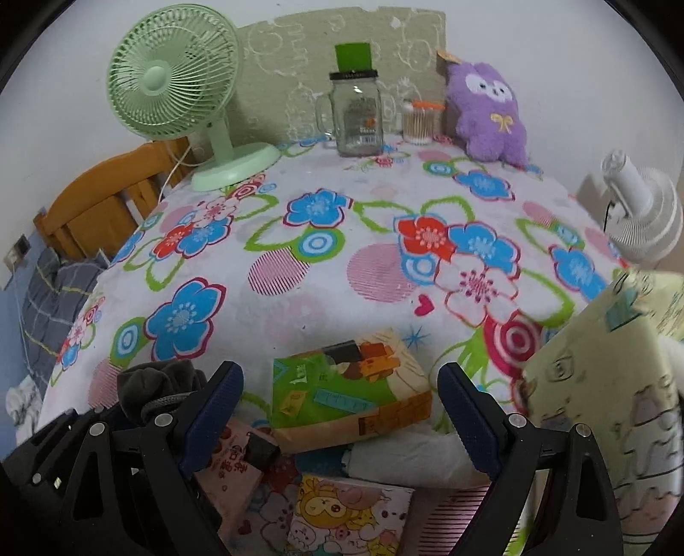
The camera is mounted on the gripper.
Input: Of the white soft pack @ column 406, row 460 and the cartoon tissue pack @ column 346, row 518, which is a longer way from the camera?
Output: The white soft pack.
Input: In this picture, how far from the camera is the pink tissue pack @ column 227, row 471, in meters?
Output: Roughly 0.107m.
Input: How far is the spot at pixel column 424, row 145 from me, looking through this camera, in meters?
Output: Roughly 0.384m.
